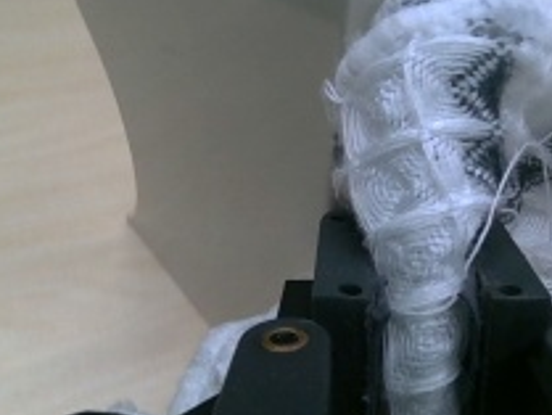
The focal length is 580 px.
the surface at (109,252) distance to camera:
271 millimetres
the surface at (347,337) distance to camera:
77 millimetres
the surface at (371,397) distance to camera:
81 millimetres
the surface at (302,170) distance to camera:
135 millimetres
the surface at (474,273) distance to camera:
81 millimetres
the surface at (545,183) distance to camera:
93 millimetres
